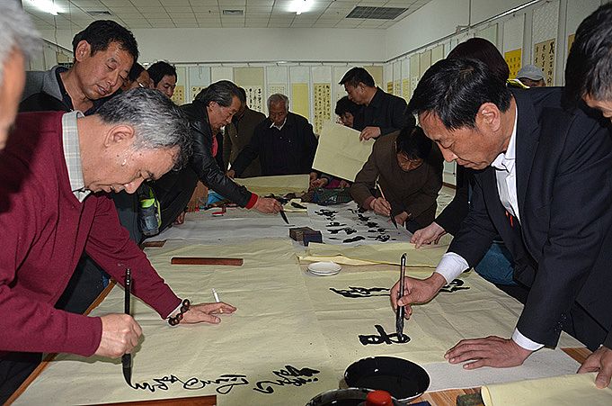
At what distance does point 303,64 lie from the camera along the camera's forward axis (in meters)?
9.46

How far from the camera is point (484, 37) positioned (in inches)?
238

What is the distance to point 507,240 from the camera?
1452 millimetres

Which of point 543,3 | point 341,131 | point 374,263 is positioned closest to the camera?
point 374,263

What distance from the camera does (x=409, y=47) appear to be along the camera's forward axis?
28.4ft

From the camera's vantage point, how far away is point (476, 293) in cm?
161

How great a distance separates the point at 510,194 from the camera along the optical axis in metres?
1.35

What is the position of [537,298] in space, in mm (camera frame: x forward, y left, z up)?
(1140, -510, -210)

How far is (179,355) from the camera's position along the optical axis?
4.02ft

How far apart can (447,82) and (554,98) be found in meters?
0.30

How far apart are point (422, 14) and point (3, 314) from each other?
322 inches

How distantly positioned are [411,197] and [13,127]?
2.56m

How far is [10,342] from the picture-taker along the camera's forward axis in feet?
2.93

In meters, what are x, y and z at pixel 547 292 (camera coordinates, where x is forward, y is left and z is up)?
(1.13, -0.53, -0.19)

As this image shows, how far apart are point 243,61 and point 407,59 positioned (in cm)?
291

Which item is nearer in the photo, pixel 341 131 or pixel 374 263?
pixel 374 263

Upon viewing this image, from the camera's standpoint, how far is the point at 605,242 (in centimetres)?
120

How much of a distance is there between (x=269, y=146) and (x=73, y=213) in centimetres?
353

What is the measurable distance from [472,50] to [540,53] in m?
3.53

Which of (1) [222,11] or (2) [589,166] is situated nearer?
(2) [589,166]

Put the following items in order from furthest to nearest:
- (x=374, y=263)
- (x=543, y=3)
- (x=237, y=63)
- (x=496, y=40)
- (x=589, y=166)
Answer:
(x=237, y=63), (x=496, y=40), (x=543, y=3), (x=374, y=263), (x=589, y=166)

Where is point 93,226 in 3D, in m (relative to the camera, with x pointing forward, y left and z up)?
(1.41, 0.58, -0.06)

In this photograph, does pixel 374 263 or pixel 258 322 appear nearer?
pixel 258 322
